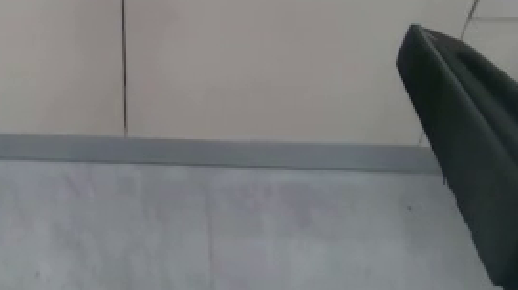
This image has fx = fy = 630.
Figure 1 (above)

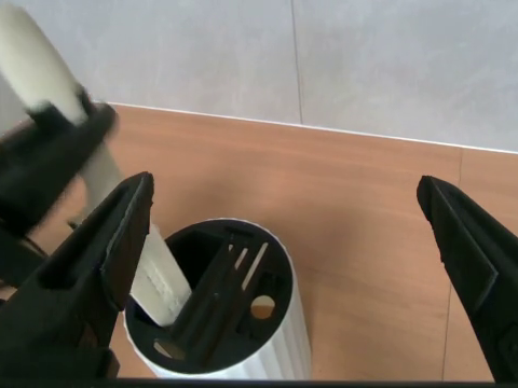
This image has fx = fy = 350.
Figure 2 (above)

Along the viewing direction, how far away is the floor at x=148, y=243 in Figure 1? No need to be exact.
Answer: 0.93 m
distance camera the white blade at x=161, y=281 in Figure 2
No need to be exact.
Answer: 0.28 m
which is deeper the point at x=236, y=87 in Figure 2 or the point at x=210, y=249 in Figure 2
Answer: the point at x=236, y=87 in Figure 2
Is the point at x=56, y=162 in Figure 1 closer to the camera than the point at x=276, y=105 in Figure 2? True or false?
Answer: false
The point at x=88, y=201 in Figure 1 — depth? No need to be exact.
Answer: 0.97 m
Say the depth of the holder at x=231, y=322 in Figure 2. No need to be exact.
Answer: 0.28 m
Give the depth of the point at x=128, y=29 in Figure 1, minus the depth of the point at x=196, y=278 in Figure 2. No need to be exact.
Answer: 0.44 m
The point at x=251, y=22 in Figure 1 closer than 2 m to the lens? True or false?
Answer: true
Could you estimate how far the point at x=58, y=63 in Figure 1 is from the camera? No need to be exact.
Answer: 0.80 m
